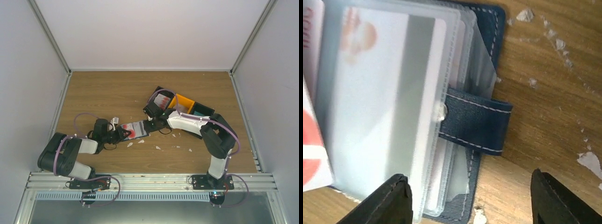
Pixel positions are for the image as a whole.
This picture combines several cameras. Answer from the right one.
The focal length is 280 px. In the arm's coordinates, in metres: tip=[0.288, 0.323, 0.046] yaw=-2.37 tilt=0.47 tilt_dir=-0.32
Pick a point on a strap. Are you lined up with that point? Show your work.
Strap: at (476, 125)
Spot straight below the gripper: (487, 162)
Offset right in the image ≈ -0.002 m
Offset up in the image ≈ 0.019 m
Image right, in the arm's axes = (cos(yaw), sin(yaw)) = (cos(-2.37), sin(-2.37)) = (-0.717, -0.697)
Image up, in the arm's axes = (-sin(yaw), cos(yaw)) = (0.697, -0.717)
Move = offset right × image right + offset up × image up = -0.002 × (-0.717, -0.697) + 0.019 × (0.697, -0.717) = (0.015, -0.012) m
New position = tip + move = (0.288, 0.323) + (0.015, -0.012) = (0.303, 0.311) m
Length of the move = √(0.015² + (-0.012)²) = 0.019 m
Lined up (within 0.02 m)? 0.019 < 0.02, so yes
